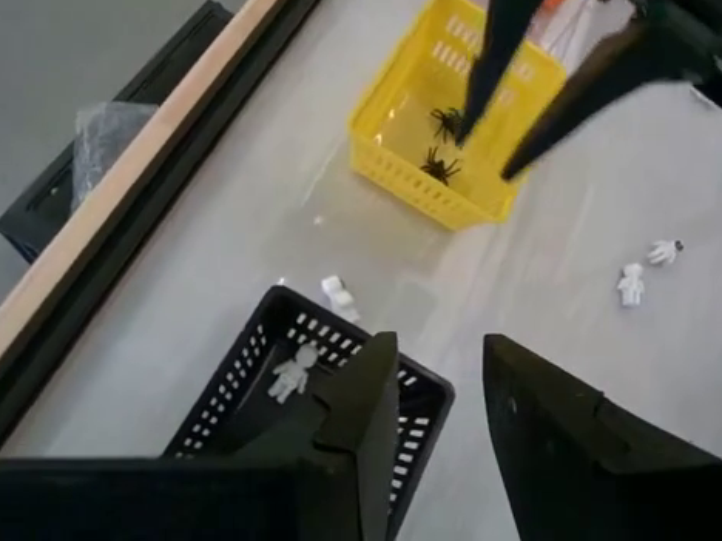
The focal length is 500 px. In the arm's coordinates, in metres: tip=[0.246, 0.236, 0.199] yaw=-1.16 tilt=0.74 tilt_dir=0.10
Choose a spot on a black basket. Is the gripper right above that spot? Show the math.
Black basket: at (233, 412)
Spot straight below the gripper: (323, 416)
Offset right in the picture ≈ -0.050 m
Offset up in the picture ≈ 0.001 m
Picture right, in the arm's axes = (cos(yaw), sin(yaw)) = (cos(-1.16), sin(-1.16)) = (0.399, -0.917)
Picture up, in the arm's axes = (-sin(yaw), cos(yaw)) = (0.917, 0.399)
Move = offset right × picture right + offset up × picture up = -0.050 × (0.399, -0.917) + 0.001 × (0.917, 0.399) = (-0.019, 0.046) m
New position = tip + move = (0.246, 0.236) + (-0.019, 0.046) = (0.227, 0.282) m
Distance to move = √((-0.019)² + 0.046²) = 0.050 m
Lined up (within 0.02 m)? 0.050 ≥ 0.02, so no
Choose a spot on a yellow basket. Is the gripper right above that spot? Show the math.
Yellow basket: at (418, 85)
Spot straight below the gripper: (323, 416)
Offset right in the picture ≈ 0.061 m
Offset up in the picture ≈ 0.245 m
Picture right, in the arm's axes = (cos(yaw), sin(yaw)) = (cos(-1.16), sin(-1.16)) = (0.399, -0.917)
Picture up, in the arm's axes = (-sin(yaw), cos(yaw)) = (0.917, 0.399)
Move = offset right × picture right + offset up × picture up = 0.061 × (0.399, -0.917) + 0.245 × (0.917, 0.399) = (0.249, 0.042) m
New position = tip + move = (0.246, 0.236) + (0.249, 0.042) = (0.495, 0.278) m
Distance to move = √(0.249² + 0.042²) = 0.253 m
Lined up (within 0.02 m)? 0.253 ≥ 0.02, so no
